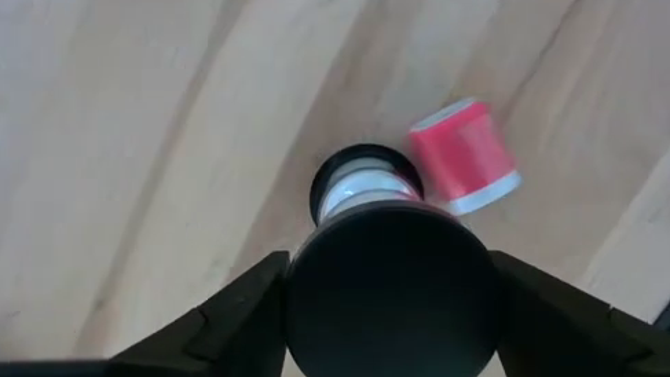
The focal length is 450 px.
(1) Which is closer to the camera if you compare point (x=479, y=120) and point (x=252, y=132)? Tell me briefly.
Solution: Between point (x=479, y=120) and point (x=252, y=132), the one more in the foreground is point (x=479, y=120).
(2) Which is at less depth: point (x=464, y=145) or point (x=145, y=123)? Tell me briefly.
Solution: In the comparison between point (x=464, y=145) and point (x=145, y=123), the closer to the camera is point (x=464, y=145).
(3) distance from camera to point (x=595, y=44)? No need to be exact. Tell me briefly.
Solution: Point (x=595, y=44) appears at a camera distance of 17 centimeters.
